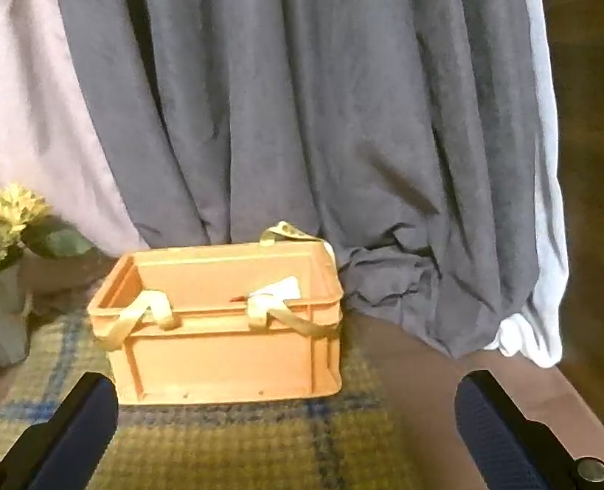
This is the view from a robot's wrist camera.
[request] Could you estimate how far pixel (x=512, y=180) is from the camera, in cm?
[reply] 51.9 cm
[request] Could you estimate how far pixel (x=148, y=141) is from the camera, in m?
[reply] 0.626 m
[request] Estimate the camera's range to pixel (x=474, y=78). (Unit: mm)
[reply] 479 mm
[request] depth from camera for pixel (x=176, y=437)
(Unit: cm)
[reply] 47.2 cm
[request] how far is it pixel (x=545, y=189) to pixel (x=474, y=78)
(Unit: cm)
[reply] 18.1 cm
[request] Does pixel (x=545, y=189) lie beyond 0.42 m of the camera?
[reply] yes
